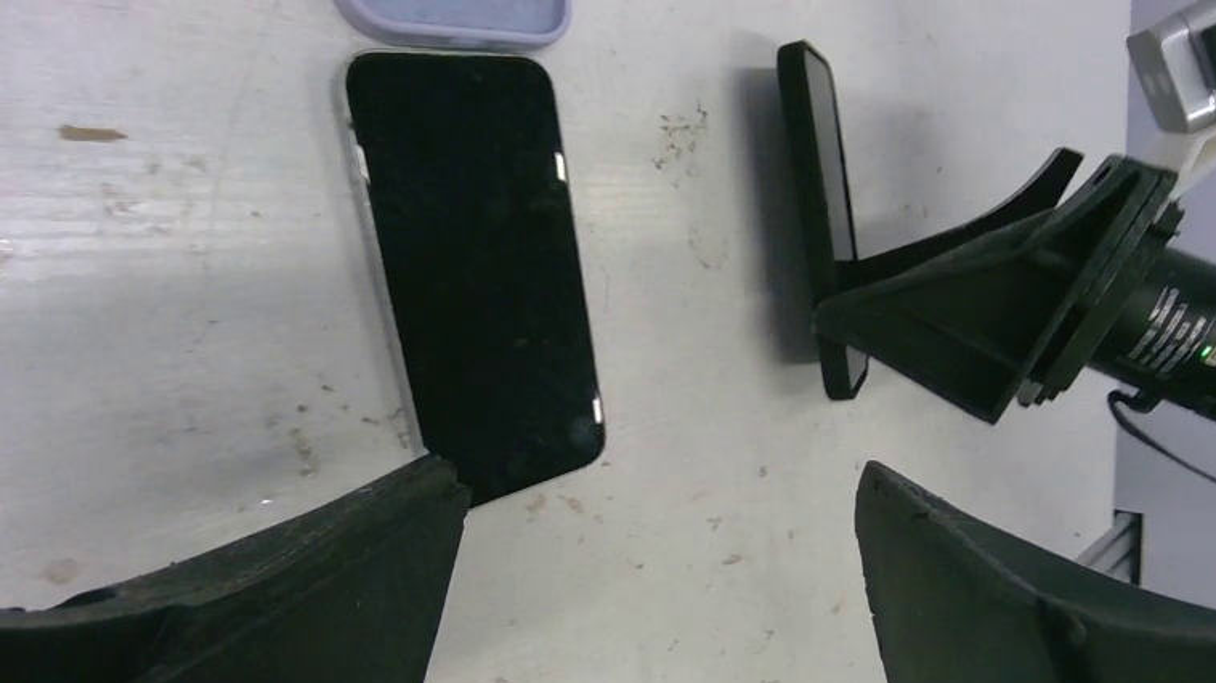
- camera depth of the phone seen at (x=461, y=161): 22.1 centimeters
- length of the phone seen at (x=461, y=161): 14.4 centimeters
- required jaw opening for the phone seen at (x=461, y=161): 6.7 centimeters
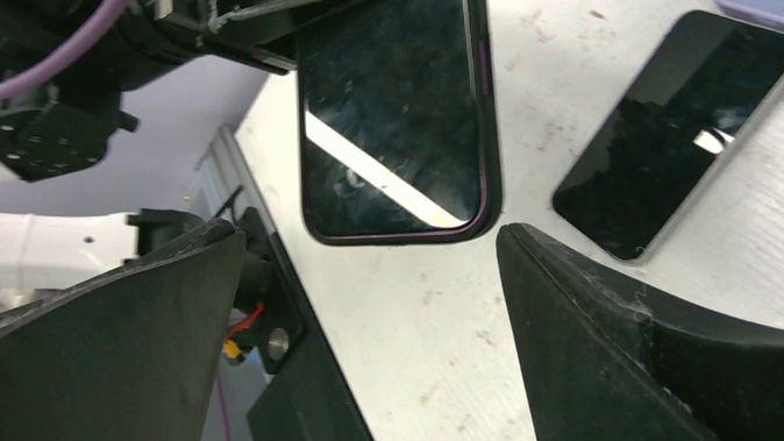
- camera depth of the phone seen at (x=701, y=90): 27.8 centimeters
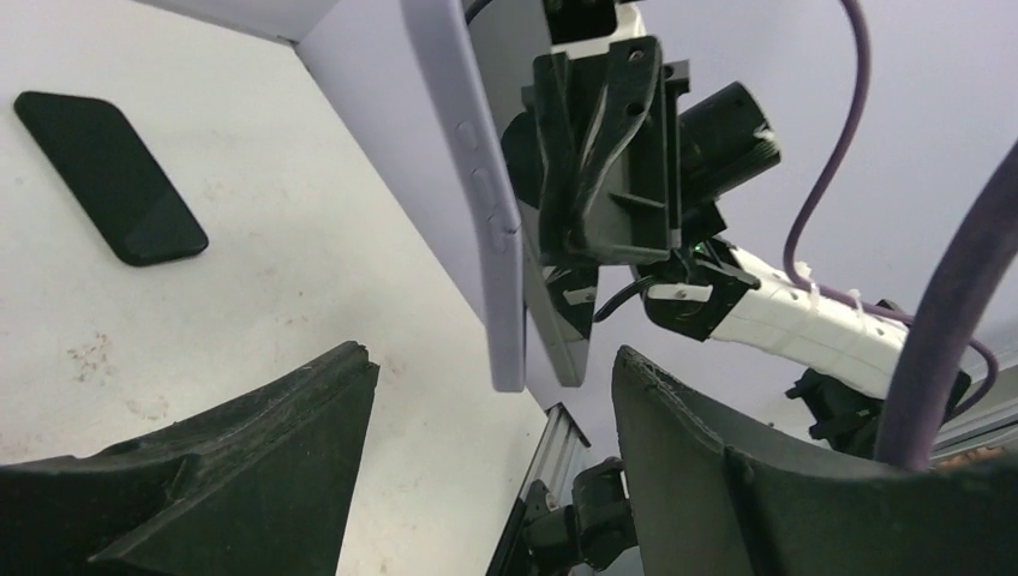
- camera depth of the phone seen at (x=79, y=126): 40.1 centimeters
